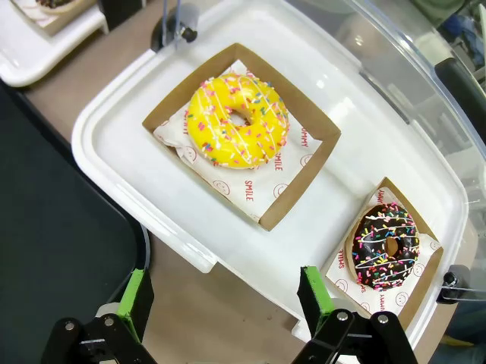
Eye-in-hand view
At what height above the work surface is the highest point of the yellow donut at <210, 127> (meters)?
0.043
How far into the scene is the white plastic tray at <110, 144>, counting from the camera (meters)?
0.229
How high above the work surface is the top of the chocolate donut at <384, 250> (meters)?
0.045
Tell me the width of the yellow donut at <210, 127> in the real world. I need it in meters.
0.090
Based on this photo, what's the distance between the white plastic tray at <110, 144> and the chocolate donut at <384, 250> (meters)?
0.283
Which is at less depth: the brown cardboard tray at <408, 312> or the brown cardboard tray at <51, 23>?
brown cardboard tray at <51, 23>
